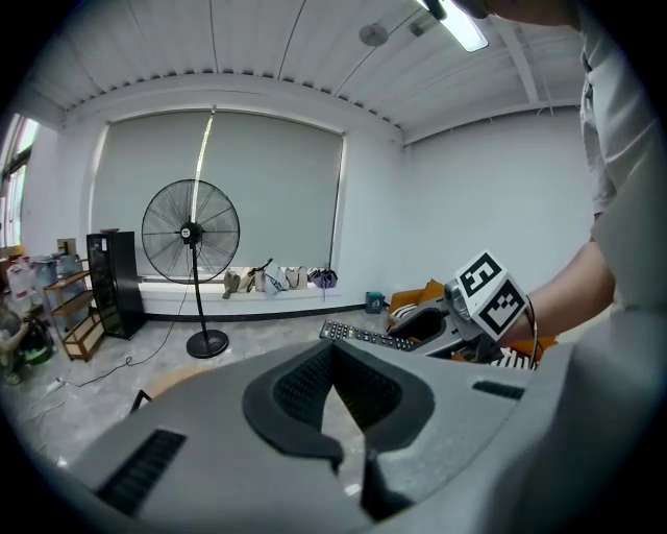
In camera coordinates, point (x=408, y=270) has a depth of 230 cm.
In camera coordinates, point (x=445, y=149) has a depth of 158 cm.
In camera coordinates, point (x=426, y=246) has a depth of 202 cm.
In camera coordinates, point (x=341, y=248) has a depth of 205 cm.
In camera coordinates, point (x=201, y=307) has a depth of 115 cm.
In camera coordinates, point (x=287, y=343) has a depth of 146 cm.
